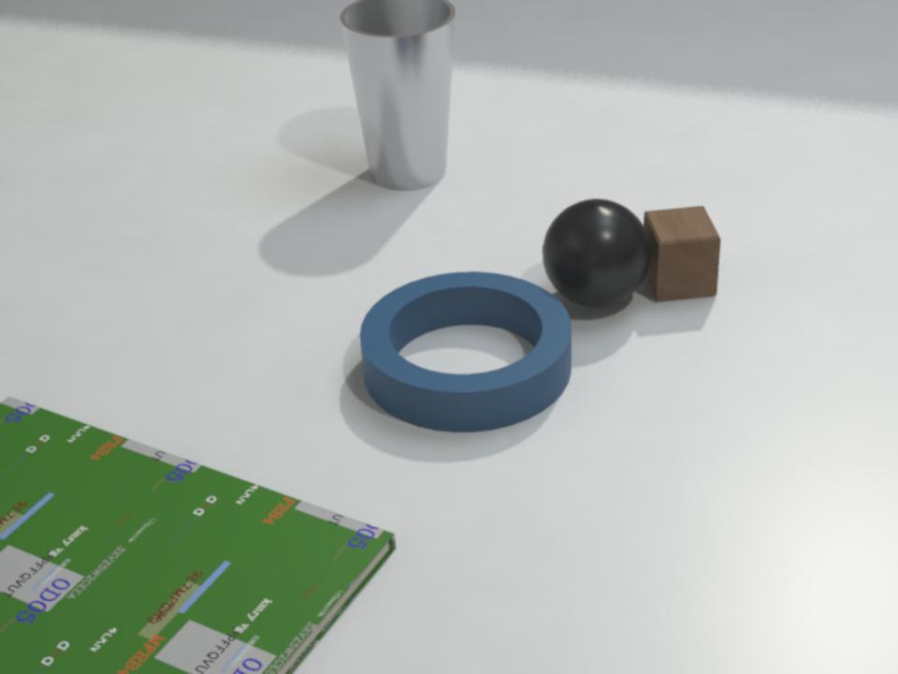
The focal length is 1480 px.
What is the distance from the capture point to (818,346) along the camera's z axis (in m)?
0.75

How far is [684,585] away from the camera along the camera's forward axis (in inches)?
24.17

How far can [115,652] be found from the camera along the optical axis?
58.4 cm

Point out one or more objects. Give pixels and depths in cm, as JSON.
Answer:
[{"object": "block", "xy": [682, 253], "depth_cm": 77.0}]

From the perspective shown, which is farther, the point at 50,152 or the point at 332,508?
the point at 50,152

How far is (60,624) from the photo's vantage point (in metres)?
0.60

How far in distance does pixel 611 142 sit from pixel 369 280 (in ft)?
0.69

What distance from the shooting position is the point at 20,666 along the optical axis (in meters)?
0.58

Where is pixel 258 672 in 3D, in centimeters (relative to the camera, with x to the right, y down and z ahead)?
(-7.3, 12.9, 57.2)

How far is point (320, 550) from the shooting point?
62.6 cm

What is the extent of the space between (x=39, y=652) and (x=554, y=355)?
0.27 metres

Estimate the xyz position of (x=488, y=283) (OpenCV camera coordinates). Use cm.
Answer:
(2.1, -2.8, 76.5)

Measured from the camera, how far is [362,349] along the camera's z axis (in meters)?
0.72

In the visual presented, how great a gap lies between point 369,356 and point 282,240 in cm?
16.5

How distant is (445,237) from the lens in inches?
33.51

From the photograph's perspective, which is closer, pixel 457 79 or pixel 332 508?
pixel 332 508

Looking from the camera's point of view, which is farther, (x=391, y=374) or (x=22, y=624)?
(x=391, y=374)

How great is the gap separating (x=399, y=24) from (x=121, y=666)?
457 millimetres
